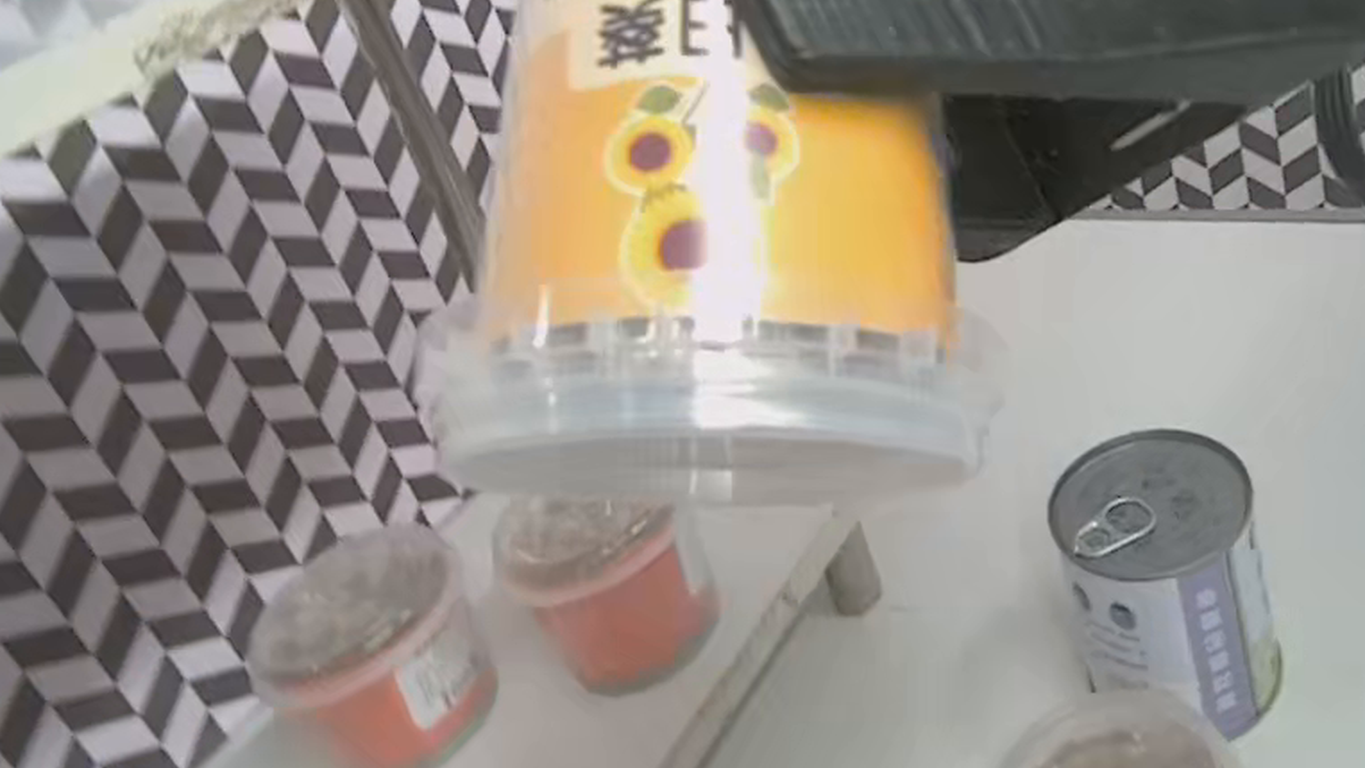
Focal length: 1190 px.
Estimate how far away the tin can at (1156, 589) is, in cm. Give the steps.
Actual size: about 6.4 cm
Opposite edges: (1073, 602), (1262, 573)
Size in pixels = sqrt((1262 - 1073)^2 + (602 - 573)^2) = 191 px
Distance from the camera = focal length * actual size / size in pixels = 1190 * 6.4 / 191 = 39.9 cm
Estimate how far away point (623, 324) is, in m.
0.127
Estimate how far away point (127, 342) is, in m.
0.598
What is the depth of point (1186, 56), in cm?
14.9
